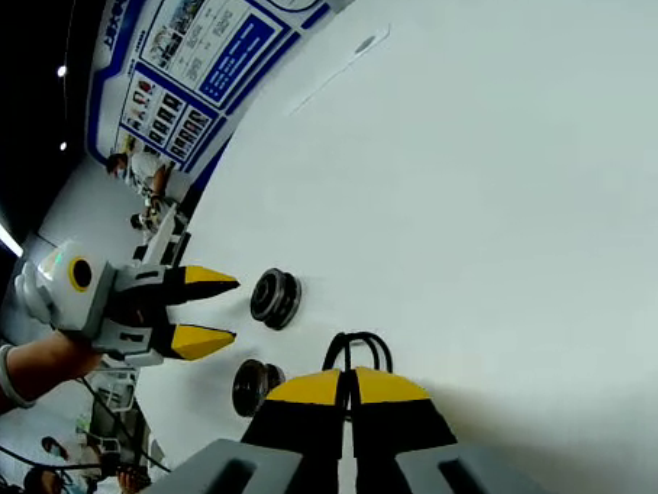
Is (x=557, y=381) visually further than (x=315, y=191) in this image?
No

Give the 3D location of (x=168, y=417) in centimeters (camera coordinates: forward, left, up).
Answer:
(34.0, 22.6, -24.2)

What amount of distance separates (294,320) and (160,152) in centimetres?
392.0

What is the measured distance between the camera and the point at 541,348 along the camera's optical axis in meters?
0.085

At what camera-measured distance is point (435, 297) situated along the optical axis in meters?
0.132

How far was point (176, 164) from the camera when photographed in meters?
3.459

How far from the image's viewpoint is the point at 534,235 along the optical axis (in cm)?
10.5

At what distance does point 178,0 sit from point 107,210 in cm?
329.3

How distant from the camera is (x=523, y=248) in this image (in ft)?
0.350

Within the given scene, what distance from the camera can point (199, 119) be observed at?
2752 mm

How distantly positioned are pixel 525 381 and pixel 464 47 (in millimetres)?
244

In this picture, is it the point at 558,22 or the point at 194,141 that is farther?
the point at 194,141

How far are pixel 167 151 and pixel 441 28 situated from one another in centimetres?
378.4

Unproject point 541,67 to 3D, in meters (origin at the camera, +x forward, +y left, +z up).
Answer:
(0.127, -0.126, 0.106)

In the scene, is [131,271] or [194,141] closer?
[131,271]

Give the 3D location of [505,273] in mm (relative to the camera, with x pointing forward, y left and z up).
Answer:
(110, -71, -12)

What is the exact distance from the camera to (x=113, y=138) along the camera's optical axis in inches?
122.86

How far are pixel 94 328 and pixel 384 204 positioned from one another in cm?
24.7

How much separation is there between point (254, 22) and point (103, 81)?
200.1 centimetres

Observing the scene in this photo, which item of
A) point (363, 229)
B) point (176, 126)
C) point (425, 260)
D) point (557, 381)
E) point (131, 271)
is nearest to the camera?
point (557, 381)

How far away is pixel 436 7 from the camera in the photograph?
0.887 ft

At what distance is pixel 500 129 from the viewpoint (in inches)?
5.45

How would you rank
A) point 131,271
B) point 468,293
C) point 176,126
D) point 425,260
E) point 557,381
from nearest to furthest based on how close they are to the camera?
point 557,381
point 468,293
point 425,260
point 131,271
point 176,126
